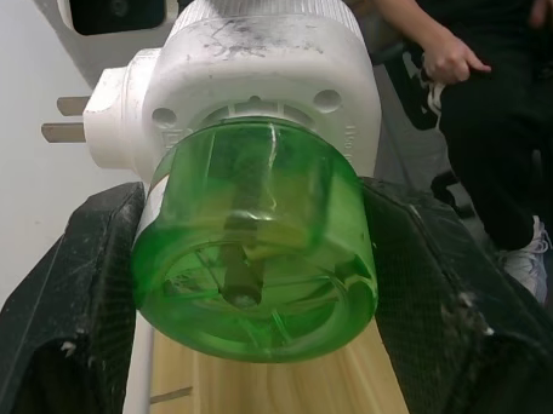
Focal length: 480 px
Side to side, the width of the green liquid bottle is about 37 mm.
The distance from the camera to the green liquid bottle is 74 mm.
